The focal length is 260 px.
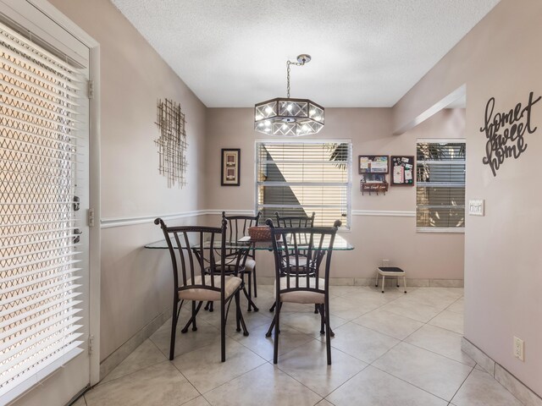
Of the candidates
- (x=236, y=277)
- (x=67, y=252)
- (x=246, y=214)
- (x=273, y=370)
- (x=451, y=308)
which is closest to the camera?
(x=67, y=252)

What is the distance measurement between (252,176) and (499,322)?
3.07 meters

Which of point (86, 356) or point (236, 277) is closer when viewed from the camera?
point (86, 356)

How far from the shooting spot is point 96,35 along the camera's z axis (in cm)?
168

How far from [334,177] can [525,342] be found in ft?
9.14

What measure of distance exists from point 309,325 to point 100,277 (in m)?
1.85

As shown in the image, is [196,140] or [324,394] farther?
[196,140]

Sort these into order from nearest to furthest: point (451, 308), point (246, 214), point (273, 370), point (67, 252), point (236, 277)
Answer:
point (67, 252)
point (273, 370)
point (236, 277)
point (451, 308)
point (246, 214)

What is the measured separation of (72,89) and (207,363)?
6.63 ft

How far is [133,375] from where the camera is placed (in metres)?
1.76

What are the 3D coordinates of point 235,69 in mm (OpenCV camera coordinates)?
(-373, -1416, 2744)

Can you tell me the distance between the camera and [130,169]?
2.06 m

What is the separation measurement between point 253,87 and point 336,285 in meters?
2.94

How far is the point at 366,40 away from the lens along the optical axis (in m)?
2.20

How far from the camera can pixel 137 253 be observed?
2.16 meters

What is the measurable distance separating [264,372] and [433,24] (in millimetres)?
2890

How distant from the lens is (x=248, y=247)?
215cm

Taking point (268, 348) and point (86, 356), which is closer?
point (86, 356)

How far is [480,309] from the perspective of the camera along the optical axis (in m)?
1.92

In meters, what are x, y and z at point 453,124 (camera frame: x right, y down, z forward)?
(2.67, -1.15, 3.78)

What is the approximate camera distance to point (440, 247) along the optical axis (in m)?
3.74

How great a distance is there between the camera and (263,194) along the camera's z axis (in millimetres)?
4039

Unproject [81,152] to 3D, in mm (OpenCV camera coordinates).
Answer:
(-1155, -307, 1577)
